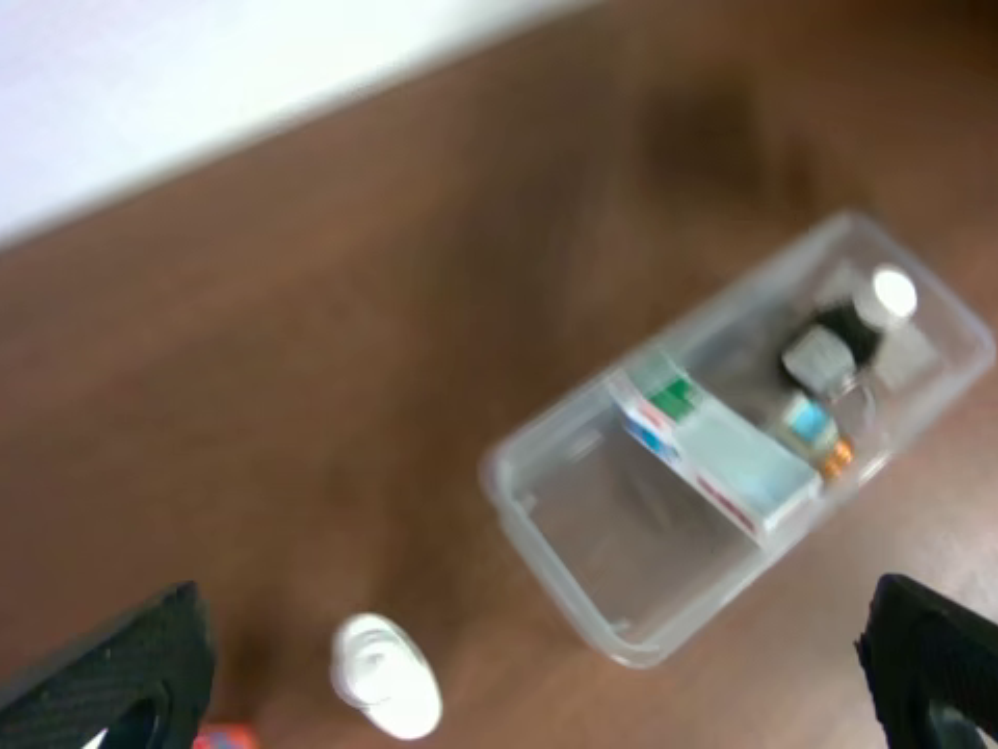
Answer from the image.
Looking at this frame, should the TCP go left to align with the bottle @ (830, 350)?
no
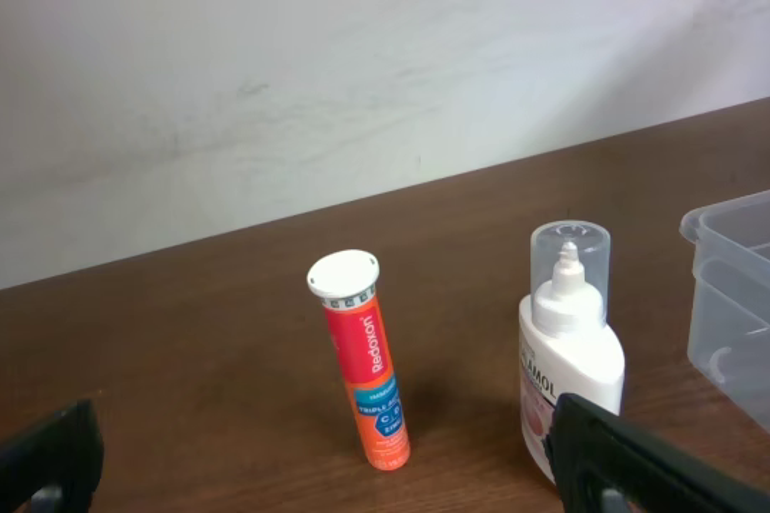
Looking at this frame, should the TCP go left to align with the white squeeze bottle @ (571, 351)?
no
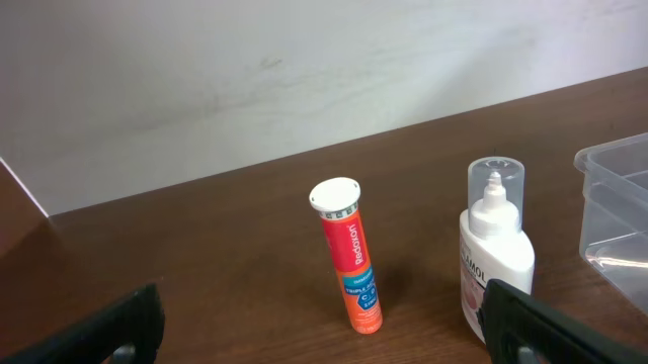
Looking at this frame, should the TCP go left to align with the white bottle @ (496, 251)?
no
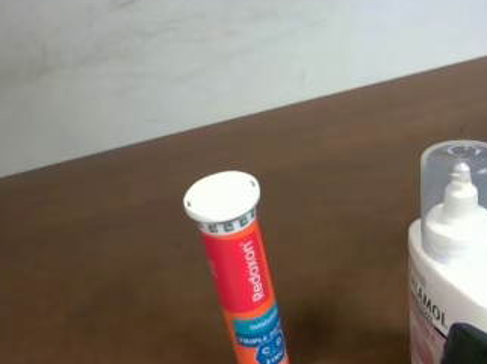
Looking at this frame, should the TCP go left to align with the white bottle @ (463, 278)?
no
